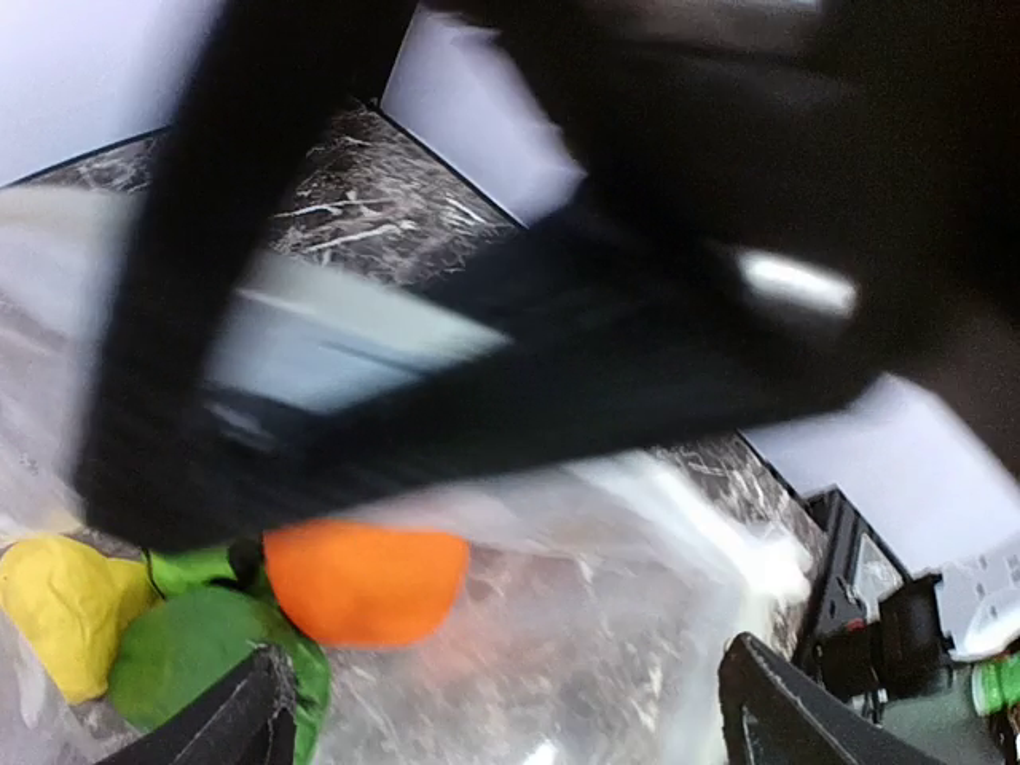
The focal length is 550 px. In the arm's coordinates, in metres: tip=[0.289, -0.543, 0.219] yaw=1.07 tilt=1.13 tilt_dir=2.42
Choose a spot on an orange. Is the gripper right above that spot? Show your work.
Orange: at (359, 585)
Spot straight below the gripper: (343, 713)
Gap right in the image ~ -0.014 m (measured in the arm's xy plane; from this camera angle, the point appears right of the landing spot)
Gap up in the image ~ 0.040 m
Image right, in the arm's axes = (cos(yaw), sin(yaw)) = (cos(1.07), sin(1.07)) = (0.480, 0.877)
Image up, in the arm's axes = (-sin(yaw), cos(yaw)) = (-0.877, 0.480)
Move = gap right * image right + gap up * image up = -0.014 * (0.480, 0.877) + 0.040 * (-0.877, 0.480) = (-0.042, 0.007) m
Goal = tip + move = (0.289, -0.543) + (-0.042, 0.007) = (0.247, -0.536) m
Length of the move = sqrt((-0.042)**2 + 0.007**2) = 0.043 m
Lined up (within 0.02 m)? 0.043 >= 0.02, so no
